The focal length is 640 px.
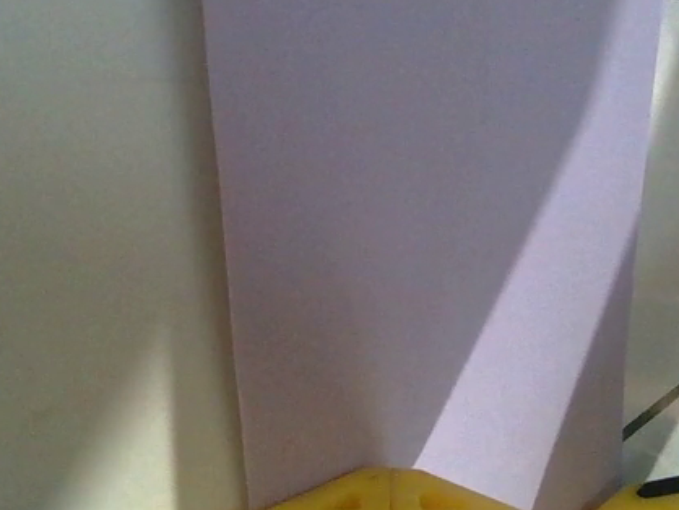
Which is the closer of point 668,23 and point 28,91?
point 28,91

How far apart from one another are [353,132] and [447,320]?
3.4 cm

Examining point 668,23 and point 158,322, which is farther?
point 668,23

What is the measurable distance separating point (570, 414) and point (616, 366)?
1.9cm

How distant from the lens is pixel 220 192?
0.070m

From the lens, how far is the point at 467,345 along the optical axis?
0.335ft

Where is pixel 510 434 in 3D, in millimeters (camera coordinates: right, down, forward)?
(31, 33, 114)

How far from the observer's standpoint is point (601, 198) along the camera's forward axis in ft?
0.405

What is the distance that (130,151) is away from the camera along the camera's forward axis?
0.211 ft

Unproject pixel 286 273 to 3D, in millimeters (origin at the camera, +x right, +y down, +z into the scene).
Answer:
(-6, 2, 77)

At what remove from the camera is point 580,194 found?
118 millimetres

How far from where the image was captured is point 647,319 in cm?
14.7

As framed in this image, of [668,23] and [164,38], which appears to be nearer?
[164,38]

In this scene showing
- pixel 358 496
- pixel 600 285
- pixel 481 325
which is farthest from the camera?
pixel 600 285

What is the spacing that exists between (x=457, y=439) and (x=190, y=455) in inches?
1.90

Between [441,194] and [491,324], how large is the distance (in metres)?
0.026

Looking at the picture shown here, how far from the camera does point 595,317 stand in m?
0.128

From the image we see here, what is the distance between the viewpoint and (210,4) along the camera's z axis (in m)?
0.066

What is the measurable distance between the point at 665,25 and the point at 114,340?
126 millimetres

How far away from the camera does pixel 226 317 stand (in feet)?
0.243

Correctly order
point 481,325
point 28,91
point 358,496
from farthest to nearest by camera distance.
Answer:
point 481,325 > point 358,496 > point 28,91

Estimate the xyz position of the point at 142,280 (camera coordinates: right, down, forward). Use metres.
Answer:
(-0.020, 0.003, 0.067)

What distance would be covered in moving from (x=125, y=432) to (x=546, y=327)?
3.07 inches
